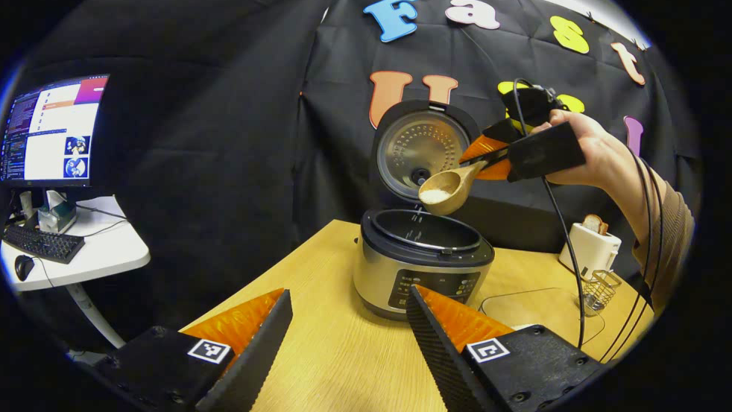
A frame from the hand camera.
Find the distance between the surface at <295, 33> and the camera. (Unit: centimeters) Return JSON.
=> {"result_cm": 69.4}
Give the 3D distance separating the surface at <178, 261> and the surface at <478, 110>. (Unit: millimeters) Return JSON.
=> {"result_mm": 1202}
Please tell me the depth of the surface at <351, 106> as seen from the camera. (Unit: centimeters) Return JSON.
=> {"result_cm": 78.7}
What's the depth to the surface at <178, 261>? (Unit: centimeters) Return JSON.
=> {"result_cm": 63.1}
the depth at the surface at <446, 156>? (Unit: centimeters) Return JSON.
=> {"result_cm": 45.0}
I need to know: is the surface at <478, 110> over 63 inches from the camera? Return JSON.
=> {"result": false}
